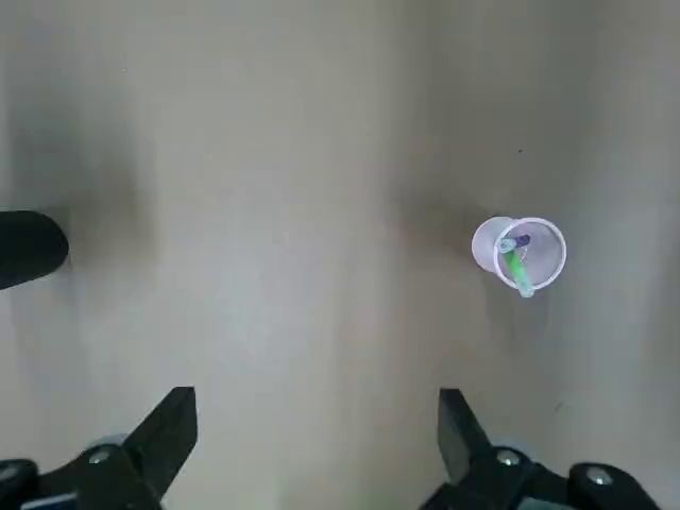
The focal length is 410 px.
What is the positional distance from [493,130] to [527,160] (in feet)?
0.216

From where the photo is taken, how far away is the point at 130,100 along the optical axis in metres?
0.557

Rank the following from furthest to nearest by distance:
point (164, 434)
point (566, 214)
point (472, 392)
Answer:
point (472, 392) > point (566, 214) > point (164, 434)

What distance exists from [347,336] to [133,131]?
0.419 meters

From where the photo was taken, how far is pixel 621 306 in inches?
24.27

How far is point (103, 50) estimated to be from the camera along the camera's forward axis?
545mm

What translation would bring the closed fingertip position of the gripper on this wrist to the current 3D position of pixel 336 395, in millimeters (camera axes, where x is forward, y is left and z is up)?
(478, 0, -157)

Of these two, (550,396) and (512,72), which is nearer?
(512,72)

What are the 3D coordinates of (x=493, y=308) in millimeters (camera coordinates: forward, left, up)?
(614, -226, -71)

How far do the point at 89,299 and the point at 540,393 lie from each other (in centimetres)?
69.8

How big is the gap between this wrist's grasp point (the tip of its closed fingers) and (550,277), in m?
0.452

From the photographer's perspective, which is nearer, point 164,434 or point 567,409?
point 164,434

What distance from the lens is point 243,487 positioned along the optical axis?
25.92 inches

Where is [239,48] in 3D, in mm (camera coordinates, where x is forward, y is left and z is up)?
(547, 137, 284)

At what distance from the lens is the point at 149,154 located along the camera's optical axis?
569 millimetres

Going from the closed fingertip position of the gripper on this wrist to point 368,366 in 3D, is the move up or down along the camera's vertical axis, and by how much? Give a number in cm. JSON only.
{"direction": "down", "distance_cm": 10.9}

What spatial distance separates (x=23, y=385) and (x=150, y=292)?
25.0cm

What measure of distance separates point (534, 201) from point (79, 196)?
647 mm

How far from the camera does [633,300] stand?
615 mm

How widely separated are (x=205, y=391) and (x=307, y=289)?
0.740ft

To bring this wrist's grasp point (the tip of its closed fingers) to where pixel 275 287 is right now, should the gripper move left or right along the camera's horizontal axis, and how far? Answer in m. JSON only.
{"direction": "left", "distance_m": 0.088}

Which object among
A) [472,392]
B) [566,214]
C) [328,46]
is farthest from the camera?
[472,392]

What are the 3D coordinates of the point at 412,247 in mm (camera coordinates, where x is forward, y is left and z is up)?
(597, -102, 20)

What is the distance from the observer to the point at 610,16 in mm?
546

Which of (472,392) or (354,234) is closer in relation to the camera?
(354,234)

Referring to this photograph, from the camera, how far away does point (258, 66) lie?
551 millimetres

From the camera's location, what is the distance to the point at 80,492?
84mm
